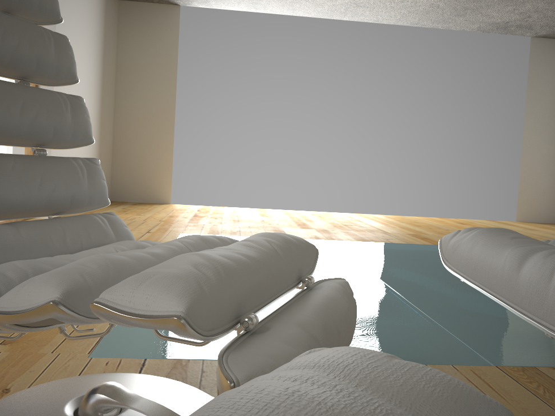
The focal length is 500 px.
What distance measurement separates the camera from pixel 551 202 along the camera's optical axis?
6.75 m

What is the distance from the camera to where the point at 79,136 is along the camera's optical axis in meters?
1.18

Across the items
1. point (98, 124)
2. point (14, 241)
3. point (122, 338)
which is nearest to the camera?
point (14, 241)

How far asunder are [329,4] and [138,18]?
2.32m

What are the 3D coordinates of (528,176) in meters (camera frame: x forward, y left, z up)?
(6.69, -3.35, 0.42)

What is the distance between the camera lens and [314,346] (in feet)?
2.30

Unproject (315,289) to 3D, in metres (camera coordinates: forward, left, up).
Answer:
(0.93, -0.07, -0.15)

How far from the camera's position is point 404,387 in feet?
0.70

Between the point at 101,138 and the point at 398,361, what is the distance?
5809mm

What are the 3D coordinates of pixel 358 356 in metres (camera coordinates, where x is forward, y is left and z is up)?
(0.24, -0.04, -0.07)

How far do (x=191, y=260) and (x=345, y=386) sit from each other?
0.48m

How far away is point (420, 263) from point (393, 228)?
1.95m

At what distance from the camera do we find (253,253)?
31.3 inches

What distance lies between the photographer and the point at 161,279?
585mm

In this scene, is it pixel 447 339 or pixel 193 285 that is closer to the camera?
pixel 193 285

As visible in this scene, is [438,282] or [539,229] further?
[539,229]

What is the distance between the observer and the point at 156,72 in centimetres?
613

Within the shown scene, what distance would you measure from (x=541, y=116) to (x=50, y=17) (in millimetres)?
6818

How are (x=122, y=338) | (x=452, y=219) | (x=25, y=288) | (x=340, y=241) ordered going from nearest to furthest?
(x=25, y=288) < (x=122, y=338) < (x=340, y=241) < (x=452, y=219)

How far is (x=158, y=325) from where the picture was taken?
1.82 feet

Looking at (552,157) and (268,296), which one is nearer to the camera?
(268,296)

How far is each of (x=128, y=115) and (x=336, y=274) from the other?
4.41 m

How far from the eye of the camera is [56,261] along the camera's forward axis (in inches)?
33.0
